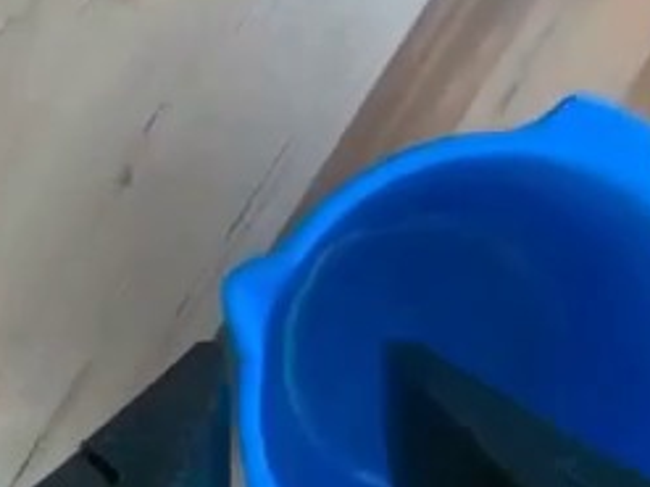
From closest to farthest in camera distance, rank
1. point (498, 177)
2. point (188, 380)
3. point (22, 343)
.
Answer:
point (188, 380) → point (498, 177) → point (22, 343)

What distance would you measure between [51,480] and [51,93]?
0.351 ft

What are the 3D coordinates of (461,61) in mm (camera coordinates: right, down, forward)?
(27, -36, 173)

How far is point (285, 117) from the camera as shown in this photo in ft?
0.547

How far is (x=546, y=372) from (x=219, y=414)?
3.72 inches

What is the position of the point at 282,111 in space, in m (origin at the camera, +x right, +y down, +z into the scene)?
(-0.009, -0.026, 0.167)

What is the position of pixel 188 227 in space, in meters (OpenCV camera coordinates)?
(-0.027, -0.003, 0.164)

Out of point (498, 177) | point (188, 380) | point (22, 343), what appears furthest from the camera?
point (22, 343)

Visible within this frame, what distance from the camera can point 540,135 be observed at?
12.6 centimetres

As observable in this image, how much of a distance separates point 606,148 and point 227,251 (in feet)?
0.235

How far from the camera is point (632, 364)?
5.86 inches

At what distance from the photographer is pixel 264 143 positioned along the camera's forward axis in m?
0.166

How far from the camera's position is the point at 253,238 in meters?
0.166

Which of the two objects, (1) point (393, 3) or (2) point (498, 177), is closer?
(2) point (498, 177)

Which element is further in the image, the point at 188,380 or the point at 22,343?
the point at 22,343

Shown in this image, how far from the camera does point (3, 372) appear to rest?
15.8cm

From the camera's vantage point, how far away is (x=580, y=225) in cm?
14.5

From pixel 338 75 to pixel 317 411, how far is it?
6.5cm

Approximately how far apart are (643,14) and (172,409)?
0.140 m

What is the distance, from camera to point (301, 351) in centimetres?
16.4

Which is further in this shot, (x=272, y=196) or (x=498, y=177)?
(x=272, y=196)

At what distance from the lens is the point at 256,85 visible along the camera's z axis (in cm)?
16.5
